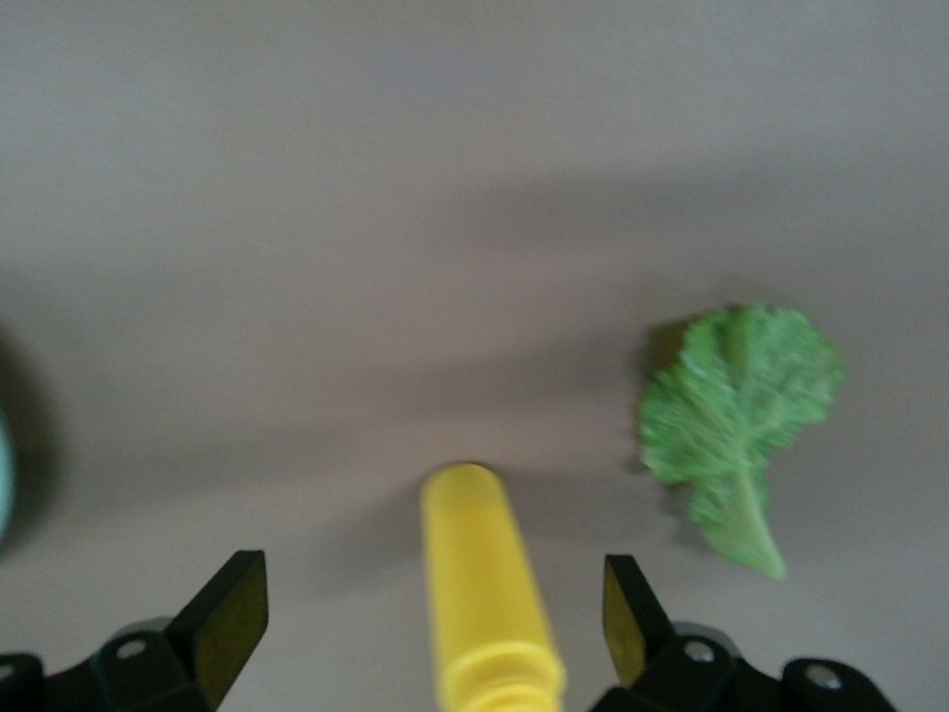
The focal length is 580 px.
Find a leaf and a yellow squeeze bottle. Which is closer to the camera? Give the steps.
Leaf: at (756, 374), depth ≈ 31.8 cm
Yellow squeeze bottle: at (498, 663), depth ≈ 21.0 cm
Comparison: 21.0 < 31.8
Closer to the camera: yellow squeeze bottle
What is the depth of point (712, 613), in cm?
40.9
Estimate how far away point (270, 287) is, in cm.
28.6
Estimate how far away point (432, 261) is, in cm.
29.2
